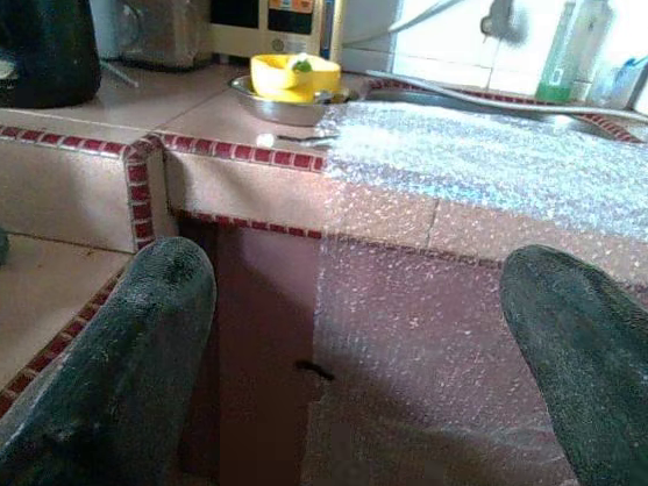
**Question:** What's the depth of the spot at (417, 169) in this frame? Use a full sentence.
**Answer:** Seen from the camera, the spot at (417, 169) lies at a depth of 44.0 centimetres.

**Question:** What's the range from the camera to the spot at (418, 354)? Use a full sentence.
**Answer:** The range from the camera to the spot at (418, 354) is 56.2 centimetres.

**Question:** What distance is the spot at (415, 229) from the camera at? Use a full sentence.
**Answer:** From the lens, the spot at (415, 229) is about 45.4 centimetres away.

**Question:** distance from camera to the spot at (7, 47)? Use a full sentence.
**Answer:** The distance from the camera to the spot at (7, 47) is 46.3 centimetres.

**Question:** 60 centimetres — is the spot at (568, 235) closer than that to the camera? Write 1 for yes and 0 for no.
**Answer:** 1

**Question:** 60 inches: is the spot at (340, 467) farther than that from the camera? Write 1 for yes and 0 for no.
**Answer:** 0

